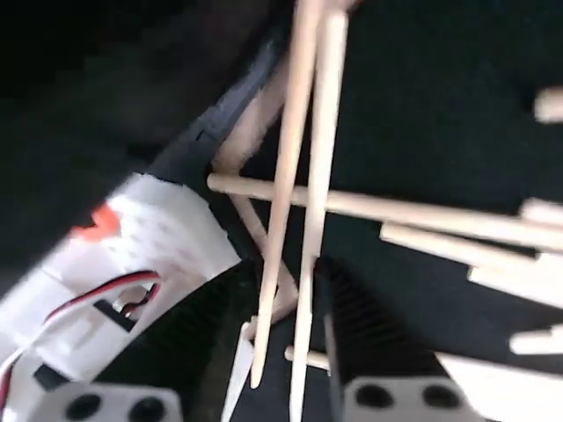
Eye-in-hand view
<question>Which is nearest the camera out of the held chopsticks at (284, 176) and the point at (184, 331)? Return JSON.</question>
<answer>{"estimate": "point at (184, 331)"}</answer>
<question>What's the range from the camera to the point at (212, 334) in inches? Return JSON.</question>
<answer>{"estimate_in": 3.8}</answer>
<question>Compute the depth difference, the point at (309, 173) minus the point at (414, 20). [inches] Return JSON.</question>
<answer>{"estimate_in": 1.3}</answer>
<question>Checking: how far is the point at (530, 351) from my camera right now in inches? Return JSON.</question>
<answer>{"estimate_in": 5.5}</answer>
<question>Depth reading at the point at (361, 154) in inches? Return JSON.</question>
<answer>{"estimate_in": 4.5}</answer>
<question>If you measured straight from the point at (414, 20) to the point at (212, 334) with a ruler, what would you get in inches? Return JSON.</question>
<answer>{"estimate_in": 3.4}</answer>
